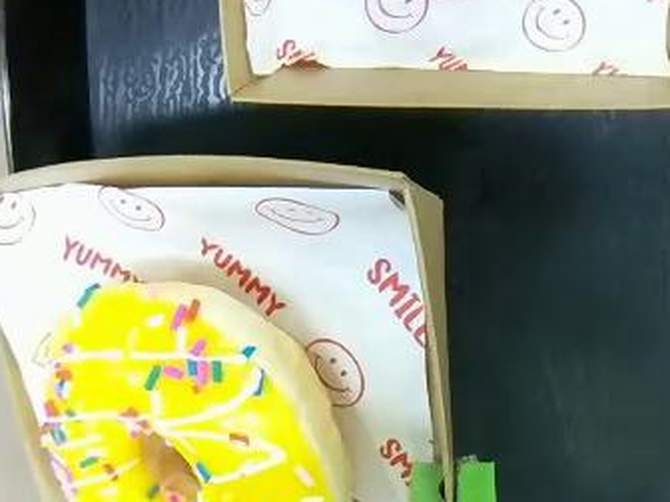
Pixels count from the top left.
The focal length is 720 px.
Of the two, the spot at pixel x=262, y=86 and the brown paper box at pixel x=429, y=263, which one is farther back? The spot at pixel x=262, y=86 is farther.
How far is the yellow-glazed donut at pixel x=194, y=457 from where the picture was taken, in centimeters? Around 15.8 centimeters.
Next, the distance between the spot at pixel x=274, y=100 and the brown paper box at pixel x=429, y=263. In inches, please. The distance is about 2.6 inches.
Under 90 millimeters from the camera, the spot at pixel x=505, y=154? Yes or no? No
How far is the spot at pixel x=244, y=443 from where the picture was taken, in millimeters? Maybe 152 millimeters.
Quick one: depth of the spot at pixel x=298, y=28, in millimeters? 189 millimeters or so.
